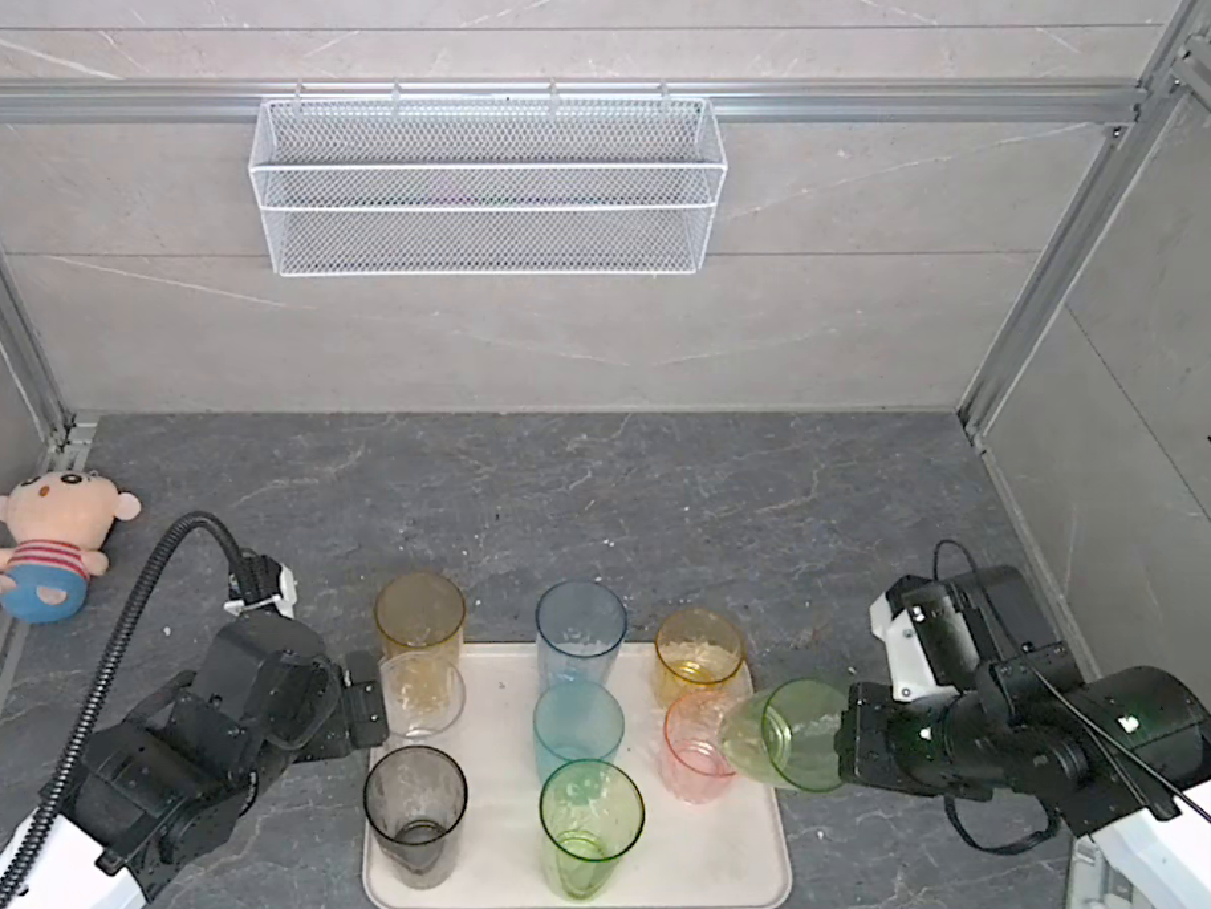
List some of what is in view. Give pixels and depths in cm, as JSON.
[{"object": "short yellow glass", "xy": [704, 649], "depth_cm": 95.6}, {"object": "tall green glass", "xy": [585, 818], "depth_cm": 76.7}, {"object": "dark grey smoked glass", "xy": [413, 819], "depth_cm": 88.7}, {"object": "blue glass", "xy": [581, 623], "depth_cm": 86.5}, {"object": "teal glass", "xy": [571, 721], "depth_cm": 96.3}, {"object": "pink bear plush toy", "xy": [60, 523], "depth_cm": 103.8}]
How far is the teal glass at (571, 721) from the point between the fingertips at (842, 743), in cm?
29.0
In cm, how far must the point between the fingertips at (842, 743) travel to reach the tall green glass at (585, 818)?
20.7
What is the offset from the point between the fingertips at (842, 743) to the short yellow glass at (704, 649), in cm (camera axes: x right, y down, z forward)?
-5.5, -3.9, 21.3
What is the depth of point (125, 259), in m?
1.092
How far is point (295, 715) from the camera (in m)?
0.586
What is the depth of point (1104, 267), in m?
1.053
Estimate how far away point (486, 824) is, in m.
0.894
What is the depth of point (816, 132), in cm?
98.7
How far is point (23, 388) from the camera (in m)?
1.198
